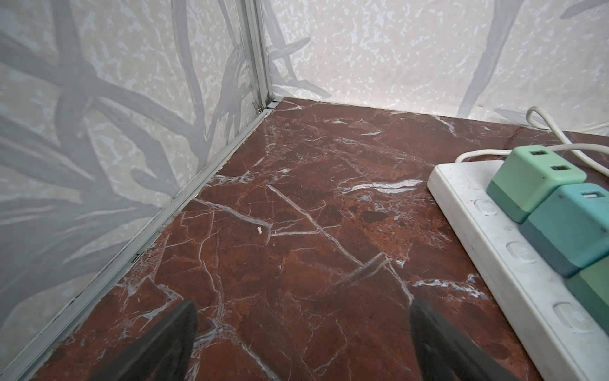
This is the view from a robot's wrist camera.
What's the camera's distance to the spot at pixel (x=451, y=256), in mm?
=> 195
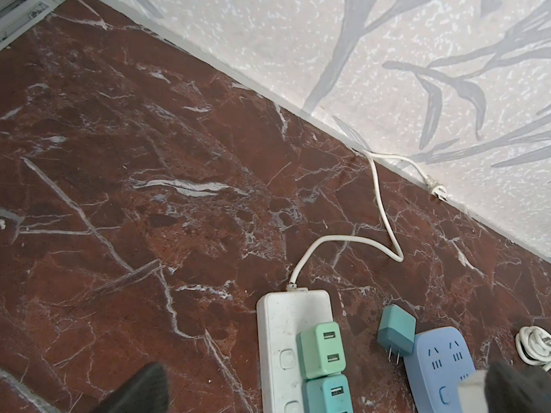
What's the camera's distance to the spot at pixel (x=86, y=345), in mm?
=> 297
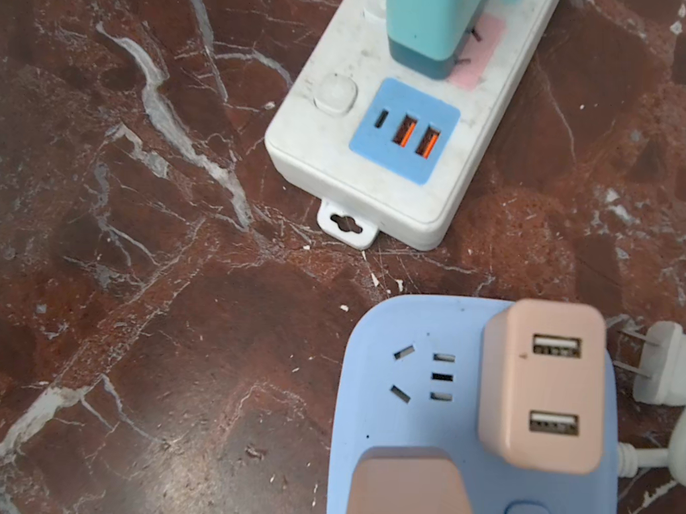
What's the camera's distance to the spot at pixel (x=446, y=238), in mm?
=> 196
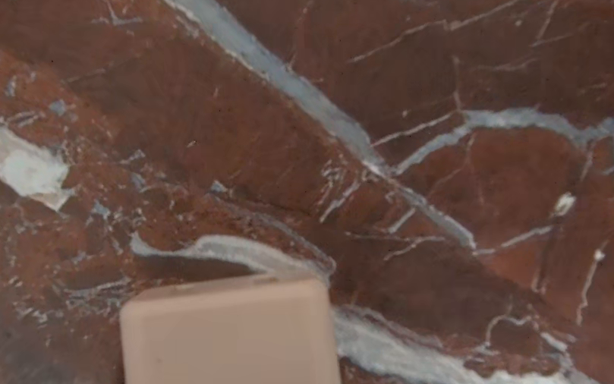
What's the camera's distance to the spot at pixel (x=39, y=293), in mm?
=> 110
